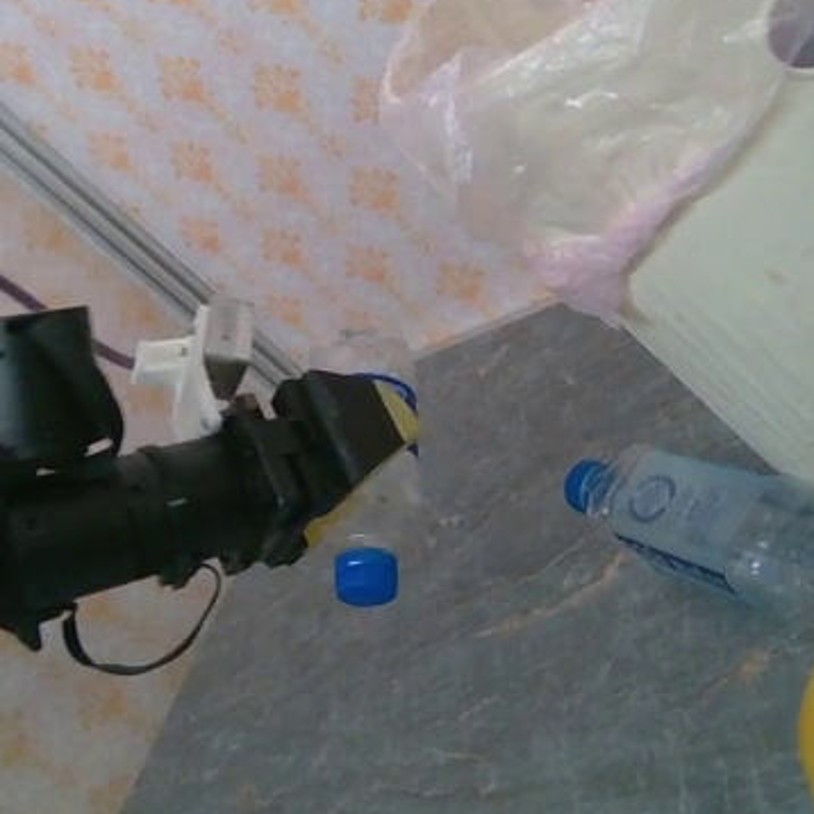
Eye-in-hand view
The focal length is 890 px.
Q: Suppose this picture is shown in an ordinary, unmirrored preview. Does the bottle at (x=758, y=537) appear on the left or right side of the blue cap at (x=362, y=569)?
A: Right.
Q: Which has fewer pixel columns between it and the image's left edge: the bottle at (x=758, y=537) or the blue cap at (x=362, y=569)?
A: The blue cap.
